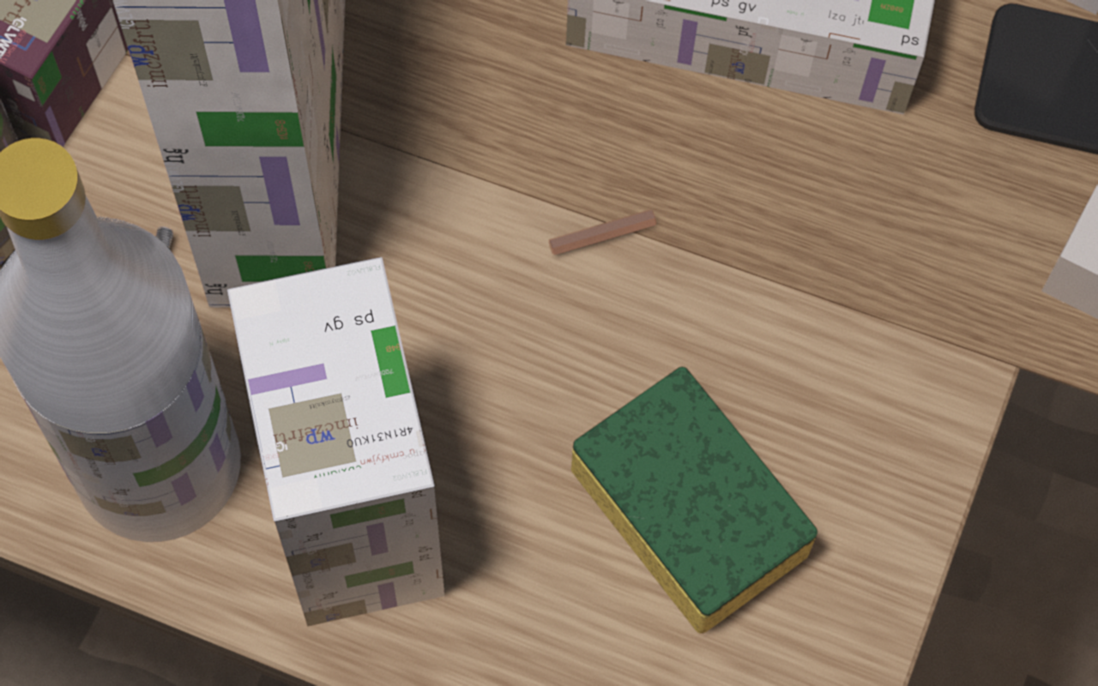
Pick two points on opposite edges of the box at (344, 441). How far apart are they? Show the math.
Physical size ≈ 6.2 cm
Opposite edges: (262, 459), (419, 426)
Size in the image = √((419 − 262)² + (459 − 426)²) = 160 px
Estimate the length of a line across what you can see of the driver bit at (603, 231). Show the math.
Physical size ≈ 5.2 cm
Opposite edges: (550, 247), (655, 216)
Size in the image = √((655 − 550)² + (247 − 216)²) = 109 px
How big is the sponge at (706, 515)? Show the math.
Physical size ≈ 10.1 cm
Opposite edges: (622, 407), (764, 589)
Size in the image = √((764 − 622)² + (589 − 407)²) = 231 px
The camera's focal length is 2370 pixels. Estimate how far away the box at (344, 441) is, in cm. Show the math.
Depth = focal length × physical size ÷ size in the image = 2370 × 6.2 ÷ 160 = 91.8 cm
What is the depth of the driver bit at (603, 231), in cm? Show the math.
Depth = focal length × physical size ÷ size in the image = 2370 × 5.2 ÷ 109 = 113.1 cm
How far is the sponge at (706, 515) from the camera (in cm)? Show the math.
Depth = focal length × physical size ÷ size in the image = 2370 × 10.1 ÷ 231 = 103.6 cm
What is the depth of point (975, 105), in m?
1.14
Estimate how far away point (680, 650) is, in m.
1.05
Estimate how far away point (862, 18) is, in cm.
109.1
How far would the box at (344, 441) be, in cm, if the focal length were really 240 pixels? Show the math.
Depth = focal length × physical size ÷ size in the image = 240 × 6.2 ÷ 160 = 9.3 cm
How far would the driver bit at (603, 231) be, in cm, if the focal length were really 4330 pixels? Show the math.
Depth = focal length × physical size ÷ size in the image = 4330 × 5.2 ÷ 109 = 206.6 cm
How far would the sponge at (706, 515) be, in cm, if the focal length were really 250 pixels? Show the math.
Depth = focal length × physical size ÷ size in the image = 250 × 10.1 ÷ 231 = 10.9 cm
